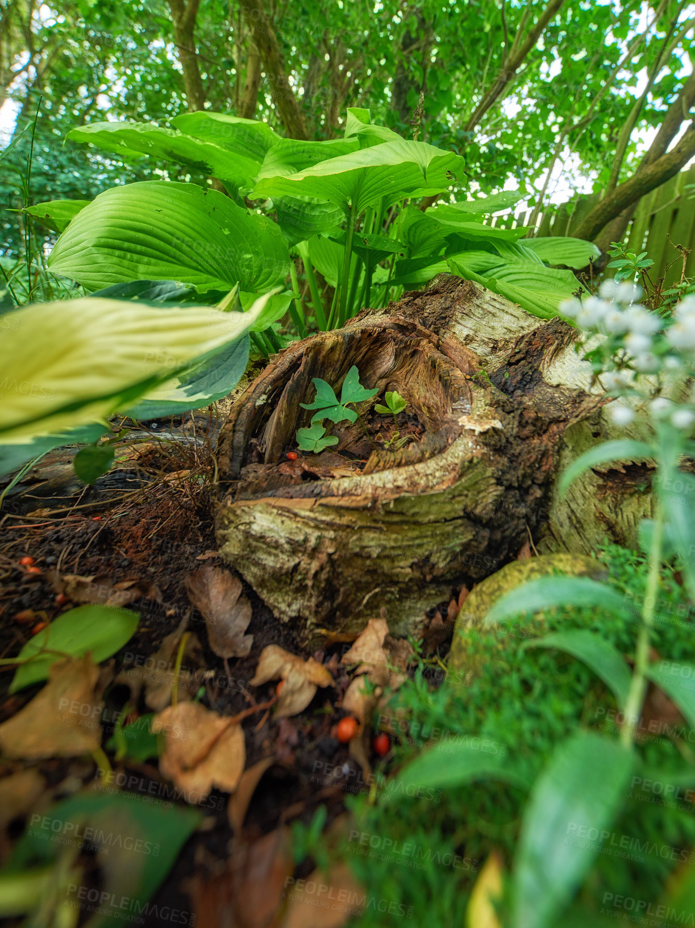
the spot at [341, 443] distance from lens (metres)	0.578
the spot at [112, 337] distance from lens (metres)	0.350
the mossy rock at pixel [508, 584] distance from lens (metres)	0.369
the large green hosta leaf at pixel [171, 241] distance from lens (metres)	0.601
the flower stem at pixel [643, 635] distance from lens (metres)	0.255
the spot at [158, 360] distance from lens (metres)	0.354
